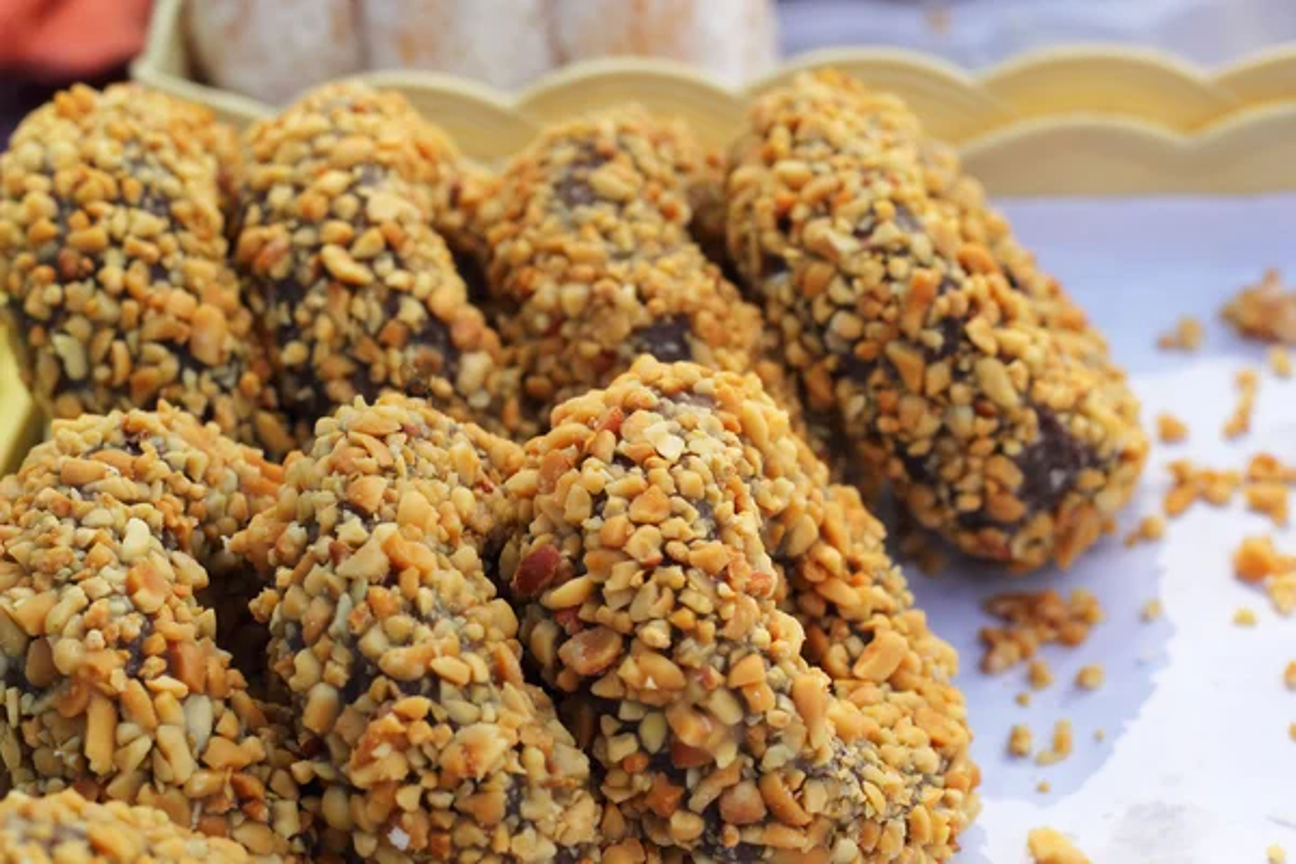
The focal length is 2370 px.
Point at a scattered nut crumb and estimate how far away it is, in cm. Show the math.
Position in the image: (1035, 625)
Endpoints: (981, 642), (1098, 603)
Size in the image = sqrt((1098 - 981)**2 + (642 - 603)**2) = 123 px
Real size ~ 2.0 cm
Depth = focal length * real size / size in the image = 2370 * 2.0 / 123 = 38.5 cm
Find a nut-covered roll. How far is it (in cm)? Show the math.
Position in the image: (927, 331)
Endpoints: (759, 102), (1091, 543)
Size in the image = sqrt((1091 - 759)**2 + (543 - 102)**2) = 552 px
Real size ~ 8.5 cm
Depth = focal length * real size / size in the image = 2370 * 8.5 / 552 = 36.5 cm
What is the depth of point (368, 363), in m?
0.351
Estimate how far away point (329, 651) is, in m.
0.301
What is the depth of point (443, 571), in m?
0.305
